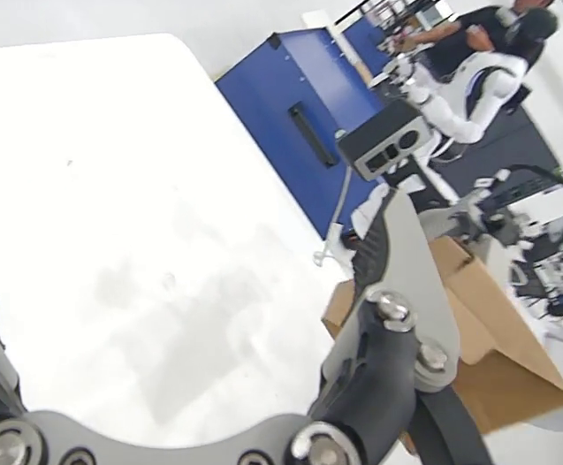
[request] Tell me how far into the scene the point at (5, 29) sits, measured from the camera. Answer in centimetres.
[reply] 123.9 cm
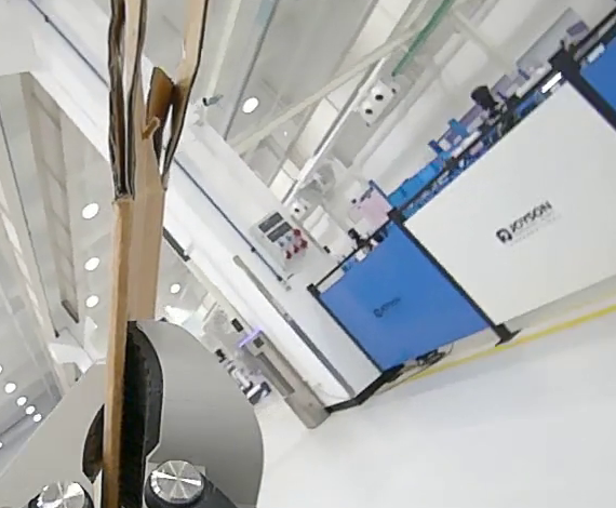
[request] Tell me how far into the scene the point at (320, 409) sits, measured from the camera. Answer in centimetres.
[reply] 454.5 cm
